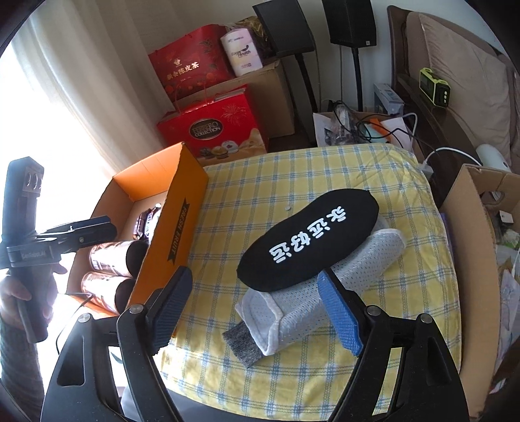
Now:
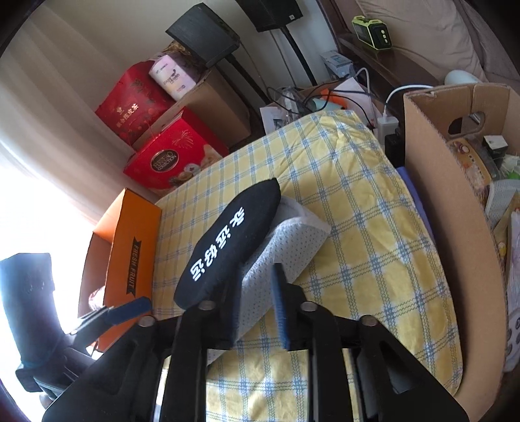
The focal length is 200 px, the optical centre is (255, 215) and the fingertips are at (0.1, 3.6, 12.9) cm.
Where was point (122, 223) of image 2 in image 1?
[177, 179]
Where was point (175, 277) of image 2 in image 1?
[227, 253]
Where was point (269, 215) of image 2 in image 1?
[373, 220]
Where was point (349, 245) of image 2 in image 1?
[407, 259]
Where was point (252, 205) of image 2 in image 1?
[353, 207]
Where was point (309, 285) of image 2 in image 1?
[377, 284]
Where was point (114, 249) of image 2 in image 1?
[166, 205]
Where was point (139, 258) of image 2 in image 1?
[184, 222]
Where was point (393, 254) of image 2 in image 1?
[434, 273]
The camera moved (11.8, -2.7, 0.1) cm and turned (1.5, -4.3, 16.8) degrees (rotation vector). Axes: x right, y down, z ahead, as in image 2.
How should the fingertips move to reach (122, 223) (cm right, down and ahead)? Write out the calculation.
In image 1: (177, 179)
Lens distortion: too large to triangulate
Depth by eye ≈ 27.6 cm
Right of the camera ≈ -21.8 cm
Down from the camera ≈ 1.4 cm
From the fingertips = (right, down, depth) − fingertips = (-21.8, 1.4, 27.6) − (0.1, 3.6, 12.9) = (-21.9, -2.2, 14.7) cm
Between the fingers? no
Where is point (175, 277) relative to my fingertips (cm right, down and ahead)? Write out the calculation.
In image 1: (227, 253)
Lens distortion: too large to triangulate
Depth by eye ≈ 27.4 cm
Right of the camera ≈ -11.9 cm
Down from the camera ≈ 9.3 cm
From the fingertips = (right, down, depth) − fingertips = (-11.9, 9.3, 27.4) − (0.1, 3.6, 12.9) = (-12.0, 5.7, 14.5) cm
Between the fingers? no
